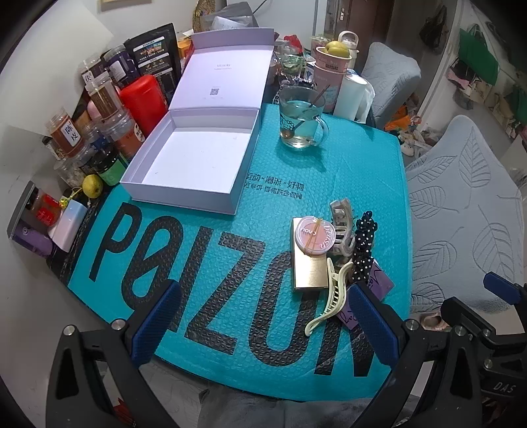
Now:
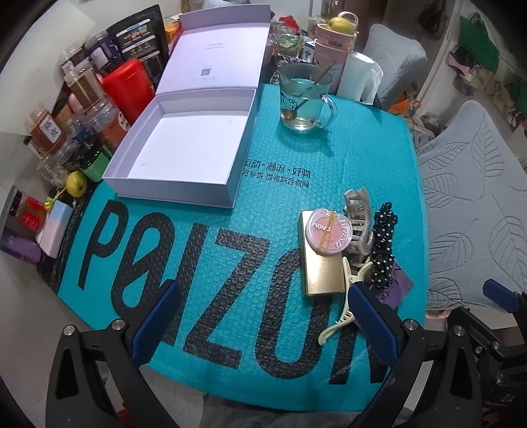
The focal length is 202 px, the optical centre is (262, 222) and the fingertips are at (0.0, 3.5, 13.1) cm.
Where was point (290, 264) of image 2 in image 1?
[282, 264]
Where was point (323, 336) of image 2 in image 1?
[309, 328]
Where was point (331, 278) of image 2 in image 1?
[316, 275]
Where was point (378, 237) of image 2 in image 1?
[358, 241]
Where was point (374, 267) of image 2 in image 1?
[354, 267]
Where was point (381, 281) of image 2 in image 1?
[360, 279]
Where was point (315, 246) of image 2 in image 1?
[302, 247]
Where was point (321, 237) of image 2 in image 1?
[307, 240]
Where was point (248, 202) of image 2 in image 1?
[248, 210]
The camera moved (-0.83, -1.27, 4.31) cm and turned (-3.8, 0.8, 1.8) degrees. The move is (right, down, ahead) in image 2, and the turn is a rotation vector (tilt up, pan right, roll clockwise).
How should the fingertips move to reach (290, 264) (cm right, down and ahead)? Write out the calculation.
In image 1: (282, 264)
Lens distortion: too large to triangulate
Depth by eye ≈ 24.9 cm
Right of the camera = (x - centre x) * depth / focal length = (290 - 262) * 24.9 / 202 = 3.5 cm
Down from the camera = (y - centre y) * depth / focal length = (264 - 222) * 24.9 / 202 = 5.2 cm
From the fingertips = (right, down, depth) - fingertips = (3.5, 5.2, 24.9) - (0.0, 3.5, 13.1) = (3.5, 1.7, 11.8) cm
Between the fingers? no
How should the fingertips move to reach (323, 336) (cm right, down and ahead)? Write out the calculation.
In image 1: (309, 328)
Lens distortion: too large to triangulate
Depth by eye ≈ 19.8 cm
Right of the camera ≈ 7.0 cm
Down from the camera ≈ 13.0 cm
From the fingertips = (right, down, depth) - fingertips = (7.0, 13.0, 19.8) - (0.0, 3.5, 13.1) = (7.0, 9.5, 6.7) cm
Between the fingers? no
